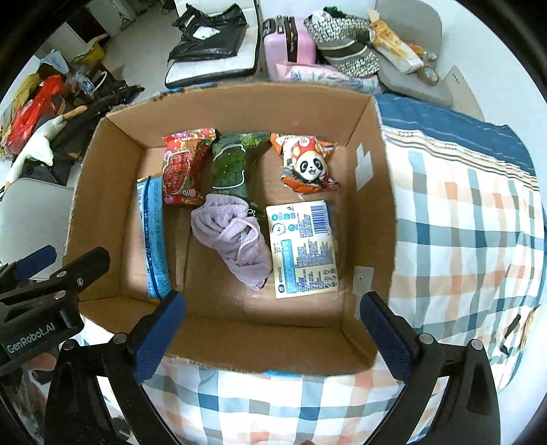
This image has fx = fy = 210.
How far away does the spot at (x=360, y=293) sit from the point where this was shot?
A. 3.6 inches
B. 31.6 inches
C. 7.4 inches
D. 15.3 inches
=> C.
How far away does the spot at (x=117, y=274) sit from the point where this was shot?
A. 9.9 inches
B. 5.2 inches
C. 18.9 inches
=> A.
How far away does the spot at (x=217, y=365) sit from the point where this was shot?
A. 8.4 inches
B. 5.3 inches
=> B.
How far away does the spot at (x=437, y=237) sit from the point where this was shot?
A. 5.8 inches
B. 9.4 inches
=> B.
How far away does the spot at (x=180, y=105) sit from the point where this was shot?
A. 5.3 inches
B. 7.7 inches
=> B.
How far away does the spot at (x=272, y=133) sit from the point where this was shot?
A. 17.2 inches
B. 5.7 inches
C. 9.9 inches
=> C.
